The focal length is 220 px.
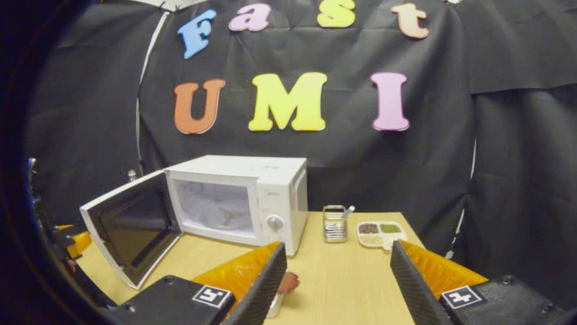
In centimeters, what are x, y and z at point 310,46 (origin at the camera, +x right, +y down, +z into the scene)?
(7.6, -62.4, 86.4)

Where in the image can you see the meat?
(288, 281)

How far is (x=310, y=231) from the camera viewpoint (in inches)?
27.72

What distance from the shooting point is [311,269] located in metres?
0.485

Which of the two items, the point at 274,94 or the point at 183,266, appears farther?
the point at 274,94

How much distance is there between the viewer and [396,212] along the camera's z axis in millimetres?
785

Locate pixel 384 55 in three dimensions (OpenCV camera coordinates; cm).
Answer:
(41.5, -56.7, 78.6)

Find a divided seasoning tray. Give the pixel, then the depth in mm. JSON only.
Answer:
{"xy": [380, 234], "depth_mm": 603}

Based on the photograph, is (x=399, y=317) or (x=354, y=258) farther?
(x=354, y=258)

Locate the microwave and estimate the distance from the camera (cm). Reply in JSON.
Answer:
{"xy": [251, 196], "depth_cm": 54.7}

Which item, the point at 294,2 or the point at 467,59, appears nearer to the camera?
the point at 467,59

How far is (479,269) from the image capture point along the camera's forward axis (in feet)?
1.762

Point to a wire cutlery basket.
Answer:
(335, 224)

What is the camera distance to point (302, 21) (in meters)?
0.854

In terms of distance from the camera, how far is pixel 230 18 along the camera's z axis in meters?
0.923

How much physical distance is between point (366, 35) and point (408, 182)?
32.72 inches

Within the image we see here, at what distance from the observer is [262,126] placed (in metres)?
0.966

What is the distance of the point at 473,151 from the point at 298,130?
2.804 feet

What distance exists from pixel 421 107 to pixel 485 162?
1.367 ft

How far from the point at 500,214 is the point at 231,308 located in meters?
0.976

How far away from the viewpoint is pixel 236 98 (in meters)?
0.979
